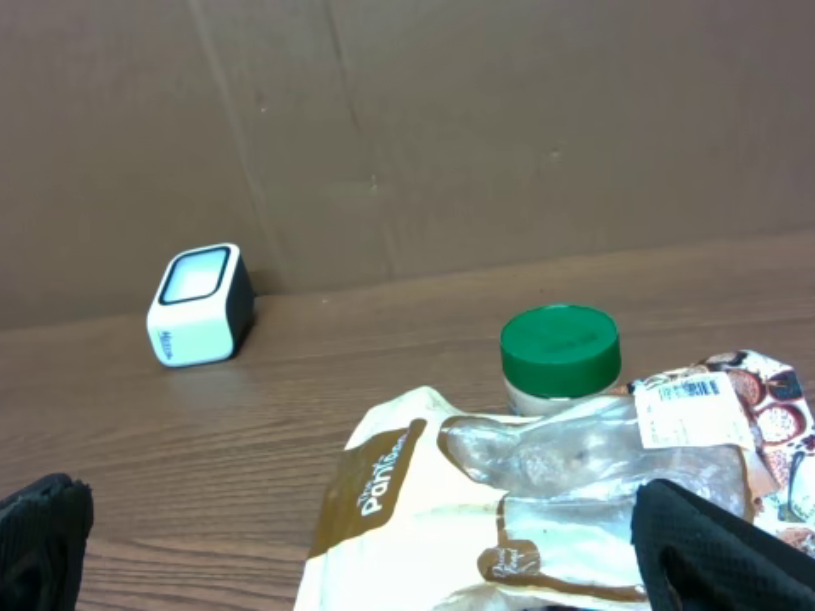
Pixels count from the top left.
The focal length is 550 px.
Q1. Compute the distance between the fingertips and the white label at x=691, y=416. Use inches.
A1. The distance separating the white label at x=691, y=416 from the fingertips is 7.6 inches.

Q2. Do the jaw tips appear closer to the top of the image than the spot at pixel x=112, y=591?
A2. Yes.

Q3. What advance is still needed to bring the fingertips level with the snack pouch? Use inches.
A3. Only counting the approach direction, the snack pouch is forward of the fingertip plane by 3.9 inches.

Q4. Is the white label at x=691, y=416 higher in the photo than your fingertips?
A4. Yes.

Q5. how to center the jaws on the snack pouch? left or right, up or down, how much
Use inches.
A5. Getting the TCP in line with the snack pouch takes 1.7 inches right and 4.0 inches down.

